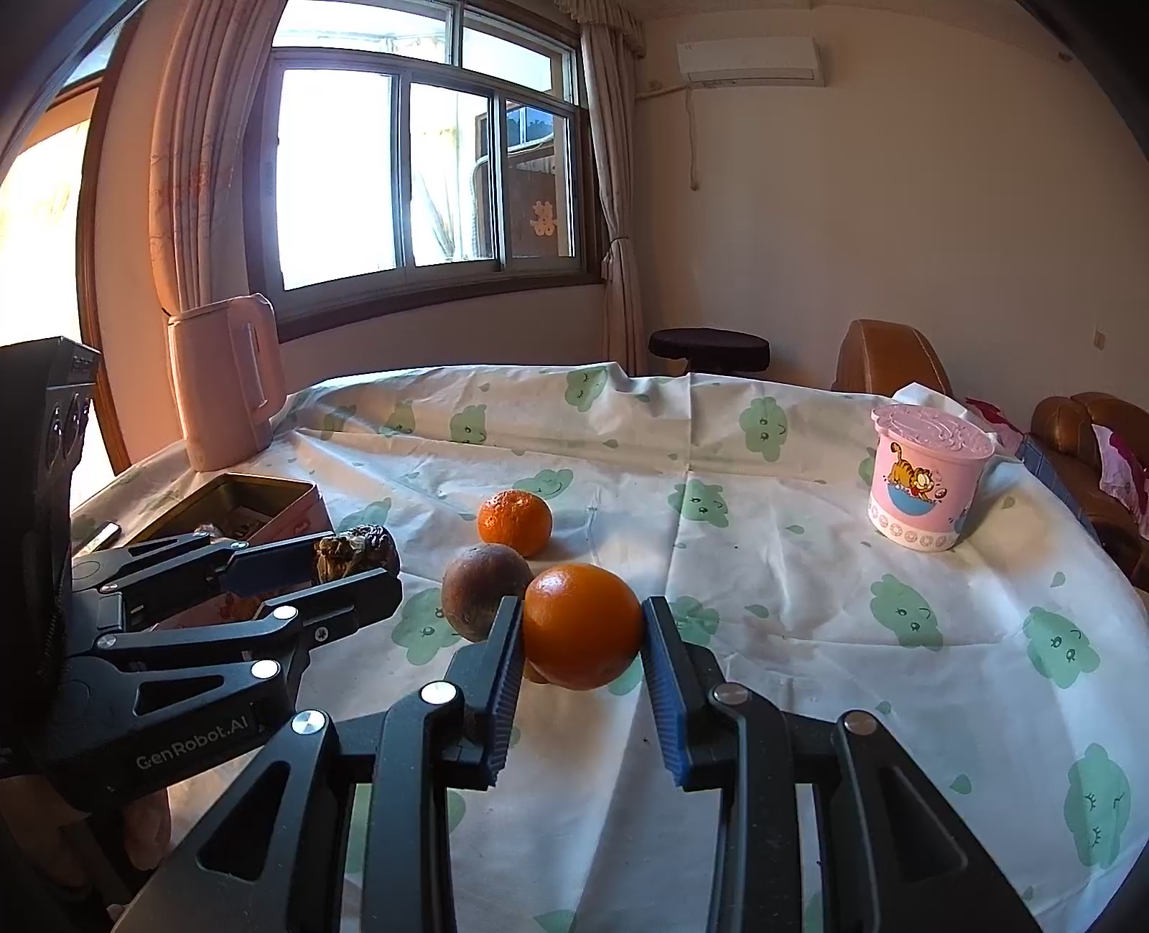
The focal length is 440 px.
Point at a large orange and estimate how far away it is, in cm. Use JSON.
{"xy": [580, 613], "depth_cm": 10.4}
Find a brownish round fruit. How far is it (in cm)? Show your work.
Pixel: (485, 575)
Opposite edges: (449, 622), (513, 549)
Span in pixels = √((513 − 449)² + (622 − 549)²) = 97 px
True span ≈ 4.5 cm
Depth = focal length × true span ÷ span in pixels = 440 × 4.5 ÷ 97 = 20.4 cm
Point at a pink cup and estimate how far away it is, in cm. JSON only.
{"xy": [931, 458], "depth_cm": 21.8}
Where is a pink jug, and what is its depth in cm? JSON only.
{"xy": [229, 383], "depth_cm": 41.0}
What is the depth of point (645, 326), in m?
2.521
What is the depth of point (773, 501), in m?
0.316
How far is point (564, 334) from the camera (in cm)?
207.9
